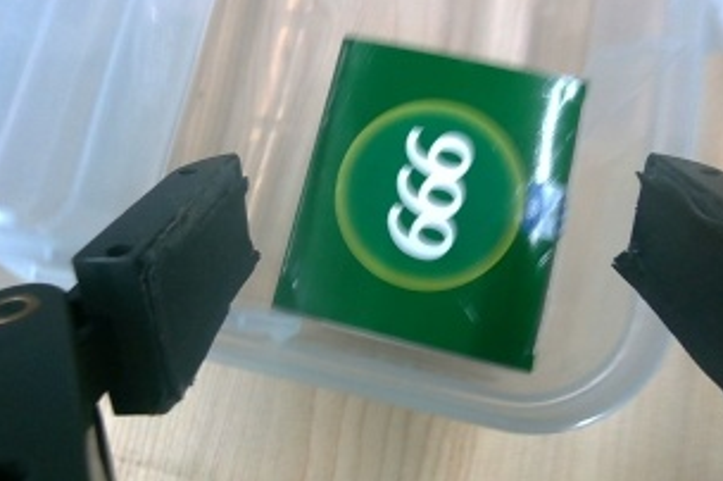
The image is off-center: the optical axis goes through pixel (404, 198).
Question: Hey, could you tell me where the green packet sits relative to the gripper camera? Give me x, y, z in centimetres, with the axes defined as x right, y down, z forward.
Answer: (0.4, 1.6, 14.9)

